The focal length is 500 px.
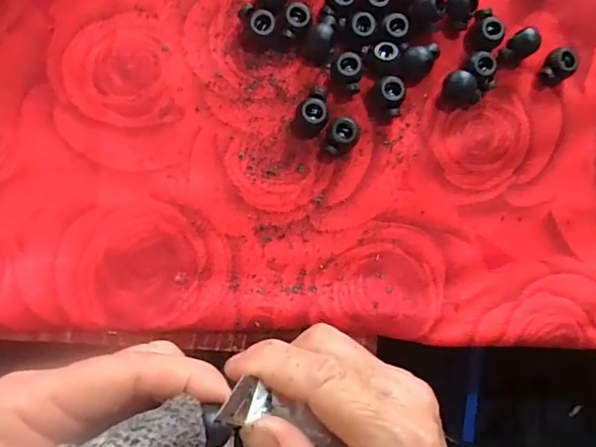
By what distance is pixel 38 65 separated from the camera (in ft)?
0.733

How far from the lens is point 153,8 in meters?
0.233

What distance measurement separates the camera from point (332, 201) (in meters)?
0.237

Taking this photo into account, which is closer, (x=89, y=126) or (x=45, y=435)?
(x=45, y=435)

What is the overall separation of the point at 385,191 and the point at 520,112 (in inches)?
3.22

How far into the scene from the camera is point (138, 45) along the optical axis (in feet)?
0.753

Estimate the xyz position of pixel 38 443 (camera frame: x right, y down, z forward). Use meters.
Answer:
(-0.084, 0.072, 0.165)

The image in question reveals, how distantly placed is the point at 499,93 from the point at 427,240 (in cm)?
8.4

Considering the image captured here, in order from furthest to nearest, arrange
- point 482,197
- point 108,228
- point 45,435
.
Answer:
point 482,197 > point 108,228 > point 45,435

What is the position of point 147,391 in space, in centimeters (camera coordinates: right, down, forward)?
(-5.2, 5.9, 17.5)

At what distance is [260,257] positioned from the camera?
234 millimetres

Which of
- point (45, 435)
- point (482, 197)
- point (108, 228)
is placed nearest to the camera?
point (45, 435)

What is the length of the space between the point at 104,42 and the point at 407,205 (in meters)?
0.159

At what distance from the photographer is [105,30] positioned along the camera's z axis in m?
0.228

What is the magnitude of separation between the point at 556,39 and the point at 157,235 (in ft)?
0.727

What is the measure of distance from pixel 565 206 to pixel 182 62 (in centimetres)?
20.2

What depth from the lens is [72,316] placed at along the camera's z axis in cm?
21.8

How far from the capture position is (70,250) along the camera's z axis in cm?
21.9

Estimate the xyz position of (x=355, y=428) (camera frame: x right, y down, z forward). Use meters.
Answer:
(0.020, 0.071, 0.171)

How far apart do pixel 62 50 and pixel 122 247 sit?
0.302ft

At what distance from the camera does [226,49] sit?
0.238 metres

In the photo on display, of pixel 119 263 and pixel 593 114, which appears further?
pixel 593 114

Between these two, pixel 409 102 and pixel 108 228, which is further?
pixel 409 102
